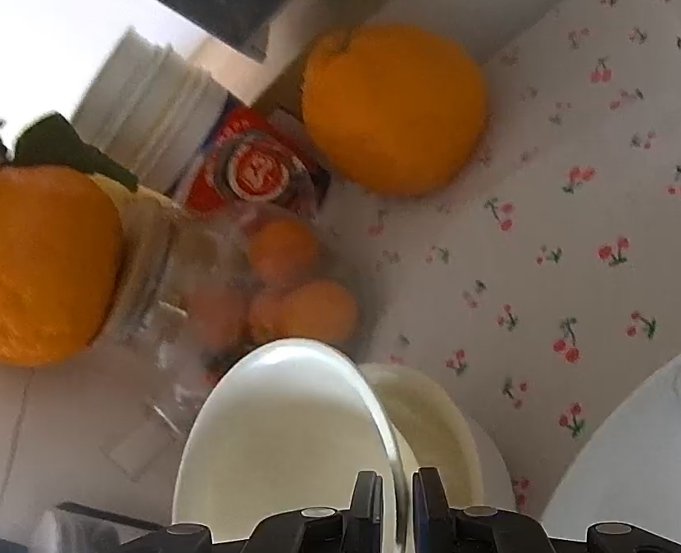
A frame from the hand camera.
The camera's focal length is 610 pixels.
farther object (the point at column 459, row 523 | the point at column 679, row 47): The point at column 679, row 47.
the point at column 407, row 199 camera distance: 33 centimeters.
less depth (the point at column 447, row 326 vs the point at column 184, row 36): The point at column 447, row 326.
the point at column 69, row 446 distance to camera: 30 centimeters.
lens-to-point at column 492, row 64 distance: 34 centimeters.
